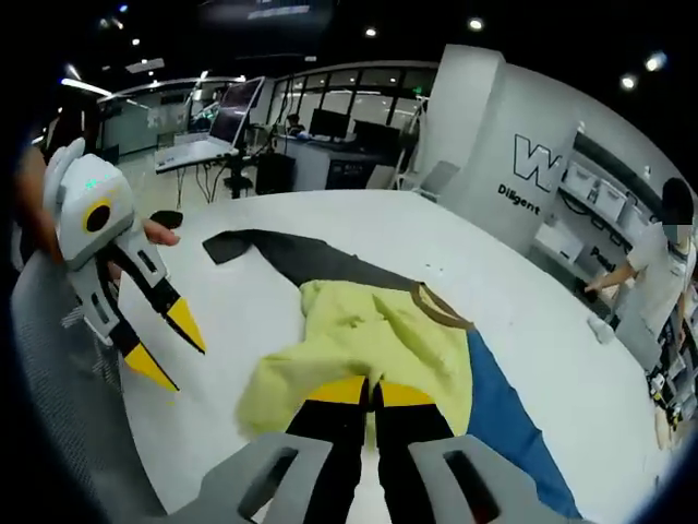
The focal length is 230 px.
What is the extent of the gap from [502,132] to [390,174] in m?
1.440

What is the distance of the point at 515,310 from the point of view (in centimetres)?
44.9

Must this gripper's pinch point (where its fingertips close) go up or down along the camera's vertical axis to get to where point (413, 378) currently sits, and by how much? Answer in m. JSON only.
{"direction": "down", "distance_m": 0.071}

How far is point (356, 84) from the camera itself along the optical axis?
335.1cm

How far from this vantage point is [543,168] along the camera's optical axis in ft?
5.487

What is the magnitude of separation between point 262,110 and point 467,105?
5623 millimetres

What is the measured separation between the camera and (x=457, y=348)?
304mm

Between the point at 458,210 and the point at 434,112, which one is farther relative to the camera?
the point at 458,210

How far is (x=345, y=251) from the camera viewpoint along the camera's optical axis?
466 millimetres

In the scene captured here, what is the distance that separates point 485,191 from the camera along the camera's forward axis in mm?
2230

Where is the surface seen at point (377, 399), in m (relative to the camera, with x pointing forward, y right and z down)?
(0.088, 0.007, 0.054)

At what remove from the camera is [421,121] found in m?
2.108

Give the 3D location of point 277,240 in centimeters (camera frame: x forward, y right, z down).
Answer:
(41.8, -16.1, -6.2)

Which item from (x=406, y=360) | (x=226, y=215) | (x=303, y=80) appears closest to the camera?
(x=406, y=360)

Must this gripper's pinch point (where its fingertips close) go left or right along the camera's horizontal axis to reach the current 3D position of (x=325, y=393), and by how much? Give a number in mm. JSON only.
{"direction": "left", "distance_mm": 26}

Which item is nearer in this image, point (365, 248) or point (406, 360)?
point (406, 360)

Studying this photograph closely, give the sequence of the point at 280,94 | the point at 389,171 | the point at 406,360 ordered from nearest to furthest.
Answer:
the point at 406,360, the point at 389,171, the point at 280,94

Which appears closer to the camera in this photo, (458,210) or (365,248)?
(365,248)

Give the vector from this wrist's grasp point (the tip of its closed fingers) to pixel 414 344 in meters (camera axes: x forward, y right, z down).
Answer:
(0.168, 0.060, 0.041)

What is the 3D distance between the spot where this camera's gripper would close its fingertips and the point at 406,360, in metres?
0.164

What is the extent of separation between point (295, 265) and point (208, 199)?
2.825 meters

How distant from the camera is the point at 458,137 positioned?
1993mm

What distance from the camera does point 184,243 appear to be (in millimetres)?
354

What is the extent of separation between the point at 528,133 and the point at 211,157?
9.042 feet

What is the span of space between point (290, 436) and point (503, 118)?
115.35 inches

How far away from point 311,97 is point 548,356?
19.711ft

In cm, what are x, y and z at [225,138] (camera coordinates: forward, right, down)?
(54.2, -43.2, -42.7)
